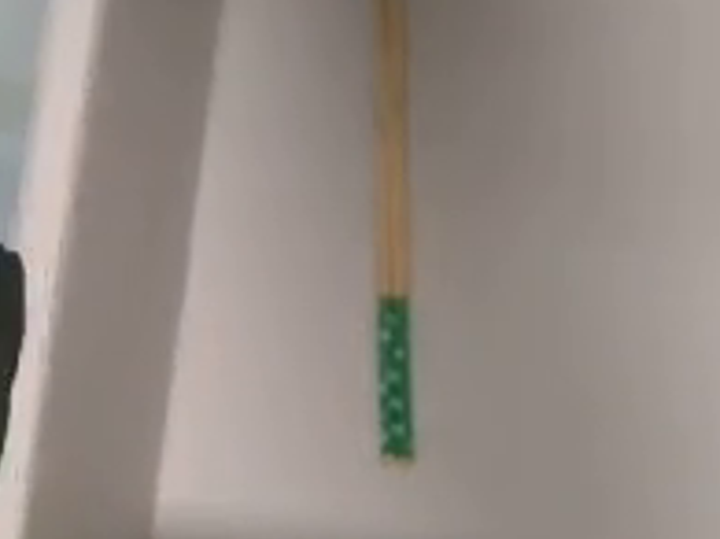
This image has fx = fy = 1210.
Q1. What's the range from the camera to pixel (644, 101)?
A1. Close to 53.5 cm.

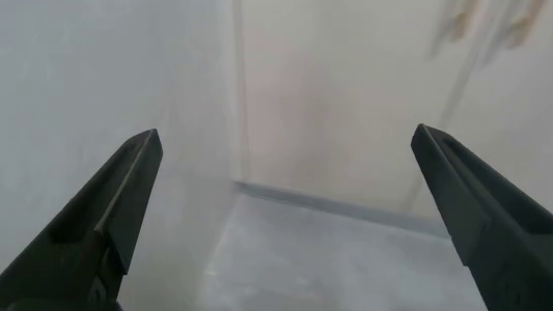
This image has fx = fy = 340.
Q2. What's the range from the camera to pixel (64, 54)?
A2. Close to 30.7 cm.

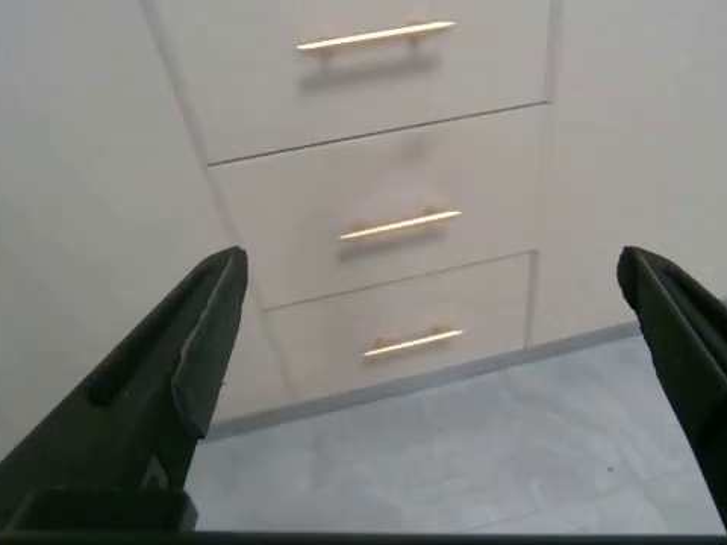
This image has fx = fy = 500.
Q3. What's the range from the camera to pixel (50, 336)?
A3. Close to 69.1 cm.

